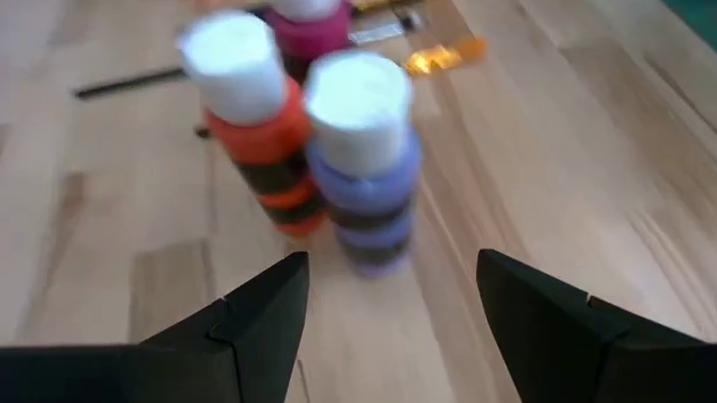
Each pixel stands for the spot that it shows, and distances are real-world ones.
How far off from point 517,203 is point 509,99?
7.0 cm

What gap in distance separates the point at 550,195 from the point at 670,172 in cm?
6.3

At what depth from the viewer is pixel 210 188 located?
0.658 ft

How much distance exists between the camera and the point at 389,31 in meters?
0.250

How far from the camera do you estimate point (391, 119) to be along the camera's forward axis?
9.3 cm

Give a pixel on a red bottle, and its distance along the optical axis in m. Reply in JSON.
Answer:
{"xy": [260, 125], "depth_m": 0.118}

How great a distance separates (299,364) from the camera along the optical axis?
0.502ft

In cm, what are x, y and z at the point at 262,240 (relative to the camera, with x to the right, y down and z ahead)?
(-4.7, 1.9, 18.3)

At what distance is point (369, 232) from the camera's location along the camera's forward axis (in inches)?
5.13

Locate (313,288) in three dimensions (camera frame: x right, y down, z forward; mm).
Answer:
(-20, 39, 169)

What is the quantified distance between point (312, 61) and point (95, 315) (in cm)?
15.2

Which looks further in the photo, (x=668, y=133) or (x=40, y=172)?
(x=40, y=172)

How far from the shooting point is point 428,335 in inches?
6.08

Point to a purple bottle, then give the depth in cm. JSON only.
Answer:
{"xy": [363, 182], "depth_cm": 11.0}

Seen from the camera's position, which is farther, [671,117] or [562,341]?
[671,117]

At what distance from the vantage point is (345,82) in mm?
100

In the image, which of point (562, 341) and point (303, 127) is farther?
point (303, 127)

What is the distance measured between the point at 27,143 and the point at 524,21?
329mm

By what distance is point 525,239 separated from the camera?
17.1 centimetres
